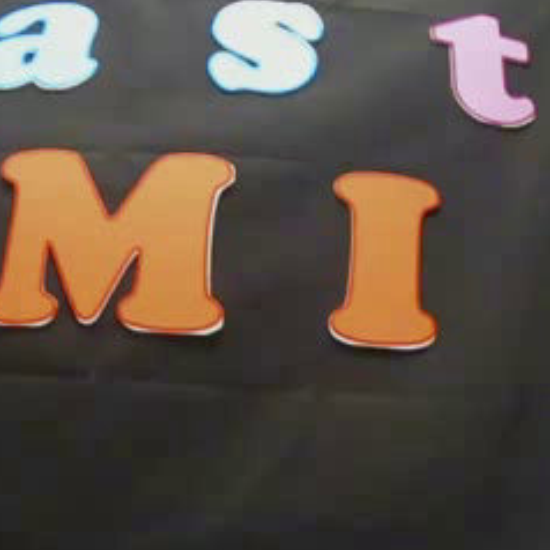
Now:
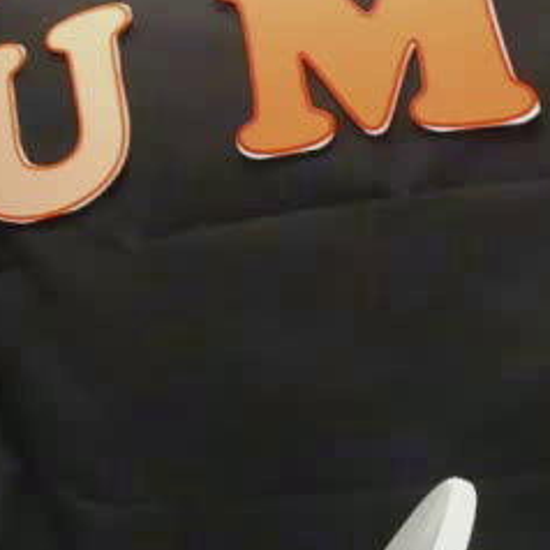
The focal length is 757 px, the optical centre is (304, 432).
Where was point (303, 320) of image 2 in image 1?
out of view
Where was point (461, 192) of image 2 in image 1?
[142, 385]
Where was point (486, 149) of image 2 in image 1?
[171, 351]
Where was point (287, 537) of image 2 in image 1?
out of view
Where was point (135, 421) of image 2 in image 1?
out of view
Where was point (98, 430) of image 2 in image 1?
out of view
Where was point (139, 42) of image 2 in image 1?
out of view
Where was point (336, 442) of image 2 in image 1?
out of view
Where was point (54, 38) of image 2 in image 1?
out of view
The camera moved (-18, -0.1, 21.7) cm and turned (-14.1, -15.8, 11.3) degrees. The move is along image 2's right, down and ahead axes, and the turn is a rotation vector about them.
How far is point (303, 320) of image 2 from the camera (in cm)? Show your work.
In image 1: out of view, so can't triangulate
Depth ≈ 100.3 cm
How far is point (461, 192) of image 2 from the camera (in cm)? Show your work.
In image 1: (142, 385)
Lens distortion: too large to triangulate
Depth ≈ 90.7 cm
